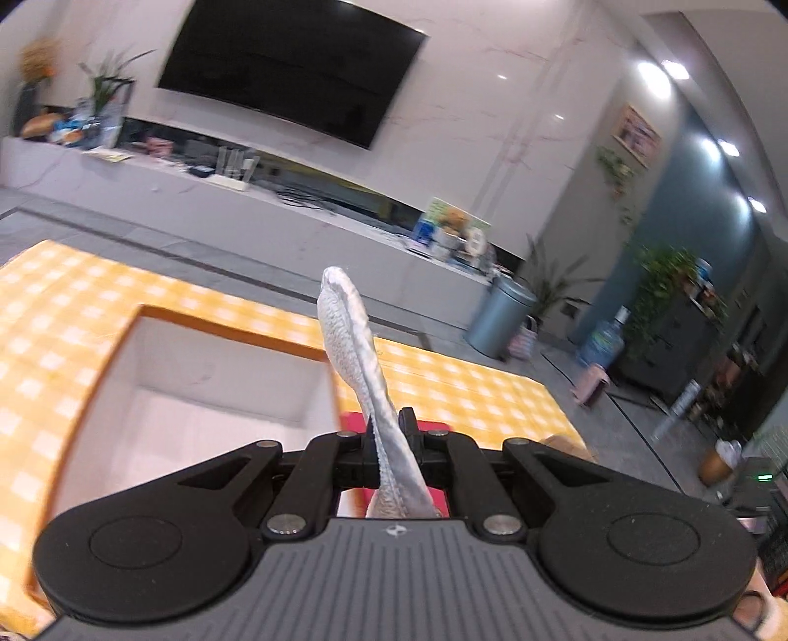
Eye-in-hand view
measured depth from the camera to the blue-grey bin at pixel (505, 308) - 1.84 m
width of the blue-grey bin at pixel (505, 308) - 0.24 m
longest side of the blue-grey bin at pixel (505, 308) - 0.41 m
